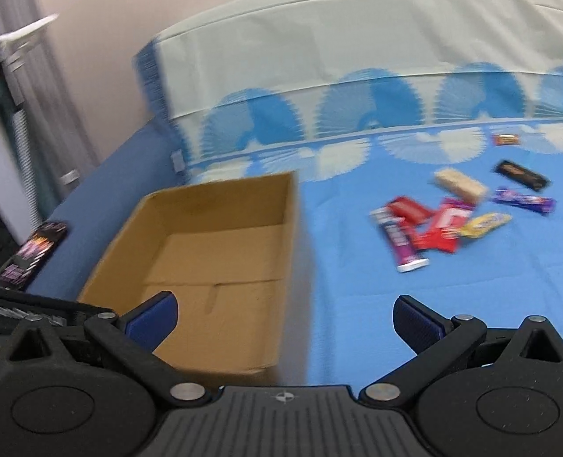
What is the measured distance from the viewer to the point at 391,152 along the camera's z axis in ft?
2.363

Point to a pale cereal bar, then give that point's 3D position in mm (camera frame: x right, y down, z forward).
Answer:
[462, 184], at (334, -79, 544)

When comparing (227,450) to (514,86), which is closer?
(227,450)

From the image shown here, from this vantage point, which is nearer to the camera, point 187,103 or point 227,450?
point 227,450

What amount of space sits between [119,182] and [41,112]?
0.467 m

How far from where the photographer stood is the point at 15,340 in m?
0.066

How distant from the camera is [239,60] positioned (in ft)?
2.379

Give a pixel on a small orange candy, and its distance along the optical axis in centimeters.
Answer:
(507, 139), 64.7 centimeters

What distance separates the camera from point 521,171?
536mm

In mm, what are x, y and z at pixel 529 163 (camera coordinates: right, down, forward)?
(541, -138, 566)

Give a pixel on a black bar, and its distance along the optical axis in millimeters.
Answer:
[522, 175], 526 millimeters

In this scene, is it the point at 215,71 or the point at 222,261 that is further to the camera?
the point at 215,71

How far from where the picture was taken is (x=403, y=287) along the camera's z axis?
1.455 ft

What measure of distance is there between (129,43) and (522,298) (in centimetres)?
118.7

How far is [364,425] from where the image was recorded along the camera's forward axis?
0.048 meters

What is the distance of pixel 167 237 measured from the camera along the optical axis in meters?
0.609

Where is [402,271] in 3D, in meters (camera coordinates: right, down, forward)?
(0.179, 0.064, 0.464)

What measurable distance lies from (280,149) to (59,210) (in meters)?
0.541

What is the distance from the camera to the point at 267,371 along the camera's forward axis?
10.60 inches

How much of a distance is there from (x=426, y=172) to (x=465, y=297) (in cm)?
32.6

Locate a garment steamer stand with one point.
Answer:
(8, 50)
